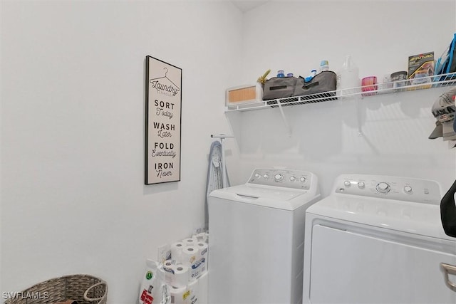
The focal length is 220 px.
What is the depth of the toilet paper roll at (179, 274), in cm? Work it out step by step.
Edge pixels: (180, 264), (180, 287)
True span ≈ 15.0 cm
Span in pixels = 287 − 264 = 23 px
Distance from the camera = focal length × true span ÷ span in pixels = 220 × 15.0 ÷ 23 = 143.5 cm
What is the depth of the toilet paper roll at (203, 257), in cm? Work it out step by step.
Edge pixels: (201, 241), (206, 270)
True span ≈ 21.1 cm
Span in pixels = √((206 − 201)² + (270 − 241)²) = 29 px
Distance from the camera = focal length × true span ÷ span in pixels = 220 × 21.1 ÷ 29 = 160.1 cm
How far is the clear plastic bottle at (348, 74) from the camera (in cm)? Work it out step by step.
Edge pixels: (348, 55), (348, 96)
True span ≈ 29.3 cm
Span in pixels = 96 − 55 = 41 px
Distance from the camera = focal length × true span ÷ span in pixels = 220 × 29.3 ÷ 41 = 157.2 cm
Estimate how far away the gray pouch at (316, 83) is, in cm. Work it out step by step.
Edge pixels: (295, 86), (336, 79)
True span ≈ 30.8 cm
Span in pixels = √((336 − 295)² + (86 − 79)²) = 42 px
Distance from the camera = focal length × true span ÷ span in pixels = 220 × 30.8 ÷ 42 = 161.3 cm
